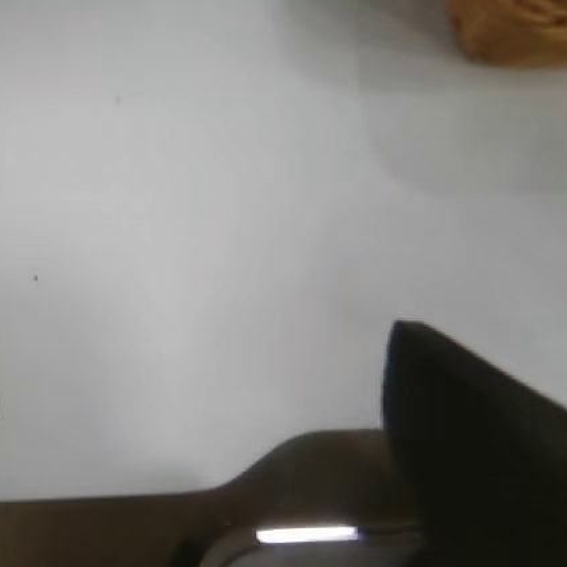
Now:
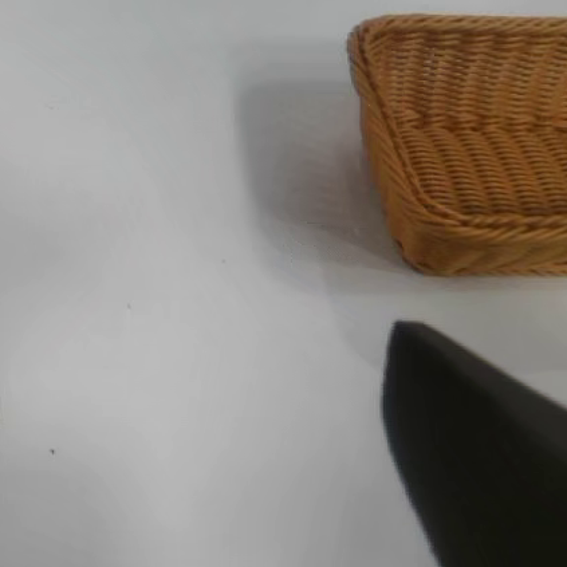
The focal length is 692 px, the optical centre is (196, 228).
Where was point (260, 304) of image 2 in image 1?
[278, 98]
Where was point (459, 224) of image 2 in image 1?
[551, 22]
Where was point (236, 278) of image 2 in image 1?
[251, 62]
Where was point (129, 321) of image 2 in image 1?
[119, 115]
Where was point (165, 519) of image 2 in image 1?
[159, 347]
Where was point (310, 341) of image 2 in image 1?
[333, 146]
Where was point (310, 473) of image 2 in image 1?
[319, 301]
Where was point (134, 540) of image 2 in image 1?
[126, 368]
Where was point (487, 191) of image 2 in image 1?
out of view
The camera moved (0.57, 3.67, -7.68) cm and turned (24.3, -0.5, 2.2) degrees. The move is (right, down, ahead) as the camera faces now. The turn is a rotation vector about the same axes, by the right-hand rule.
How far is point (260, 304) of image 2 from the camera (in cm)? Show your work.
Same point in image 1: (278, 98)
Lens distortion: small
With the camera's turn undone = (278, 98) rotated by (-24.3, 0.5, -2.2) degrees = (286, 393)
Disparity in y = 393 − 304 = 89 px
Pixels from centre = 393 − 228 = 165 px
Depth = (focal length × move down − pixels from centre × move ahead) / disparity = (692 × 3.67 − 165 × (-7.68)) / 89 = (2539.64 − (-1267.2)) / 89 = 3806.84 / 89 = 42.8 cm
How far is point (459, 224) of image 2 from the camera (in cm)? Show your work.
Same point in image 1: (551, 22)
Lens distortion: small
With the camera's turn undone = (551, 22) rotated by (-24.3, 0.5, -2.2) degrees = (543, 308)
Disparity in x = 543 − 459 = 84 px
Pixels from centre = 543 − 196 = 347 px
Depth = (focal length × move right − pixels from centre × move ahead) / disparity = (692 × 0.57 − 347 × (-7.68)) / 84 = (394.44 − (-2664.96)) / 84 = 3059.4 / 84 = 36.4 cm
